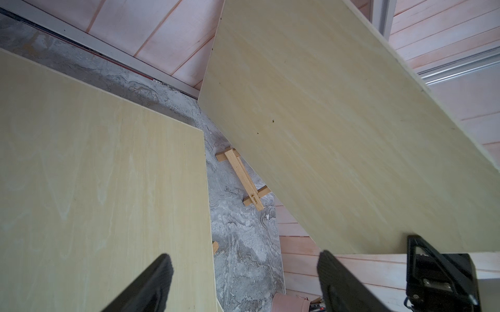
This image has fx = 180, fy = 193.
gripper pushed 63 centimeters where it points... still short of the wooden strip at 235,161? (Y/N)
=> N.
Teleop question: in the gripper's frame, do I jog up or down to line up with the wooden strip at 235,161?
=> Down.
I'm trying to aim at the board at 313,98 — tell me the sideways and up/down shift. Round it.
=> 9 centimeters to the right and 5 centimeters up.
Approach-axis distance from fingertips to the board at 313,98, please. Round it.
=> About 18 centimeters.
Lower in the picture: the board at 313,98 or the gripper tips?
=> The gripper tips.
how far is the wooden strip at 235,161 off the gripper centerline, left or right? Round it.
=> 3 centimeters to the left.
